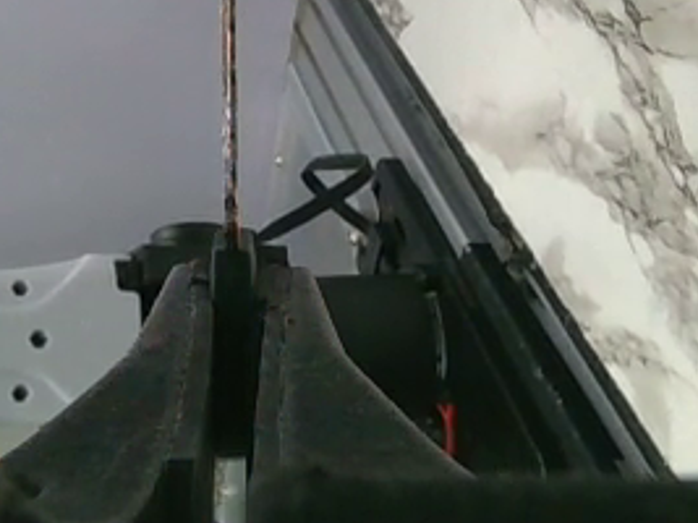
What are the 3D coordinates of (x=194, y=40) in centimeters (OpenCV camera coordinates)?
(-9.9, -14.2, 64.3)

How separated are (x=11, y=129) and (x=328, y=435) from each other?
61.0 centimetres

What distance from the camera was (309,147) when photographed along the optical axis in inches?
25.32

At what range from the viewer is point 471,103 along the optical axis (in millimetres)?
419

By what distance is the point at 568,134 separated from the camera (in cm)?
34.6

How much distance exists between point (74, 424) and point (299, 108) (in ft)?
1.894

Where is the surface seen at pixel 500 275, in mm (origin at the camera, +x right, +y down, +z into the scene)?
(58, 5, 399)

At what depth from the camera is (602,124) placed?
32.6cm

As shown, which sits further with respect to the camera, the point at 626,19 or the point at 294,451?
the point at 626,19

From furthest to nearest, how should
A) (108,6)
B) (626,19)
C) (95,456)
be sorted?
(108,6) > (626,19) > (95,456)

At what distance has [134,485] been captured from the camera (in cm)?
7.5

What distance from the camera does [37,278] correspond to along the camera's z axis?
35.4 centimetres

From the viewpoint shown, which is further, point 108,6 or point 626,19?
point 108,6

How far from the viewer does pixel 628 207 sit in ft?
1.034

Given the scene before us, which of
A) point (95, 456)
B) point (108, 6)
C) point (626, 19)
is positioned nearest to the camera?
point (95, 456)

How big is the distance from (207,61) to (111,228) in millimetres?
149

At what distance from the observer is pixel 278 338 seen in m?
0.111

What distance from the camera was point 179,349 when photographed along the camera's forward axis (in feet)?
0.355

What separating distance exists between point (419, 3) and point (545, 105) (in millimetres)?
128

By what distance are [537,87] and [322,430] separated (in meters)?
0.295

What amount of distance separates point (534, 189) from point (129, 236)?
427 mm

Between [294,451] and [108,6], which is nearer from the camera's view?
[294,451]

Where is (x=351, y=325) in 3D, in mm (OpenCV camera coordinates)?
(0, 25, 411)
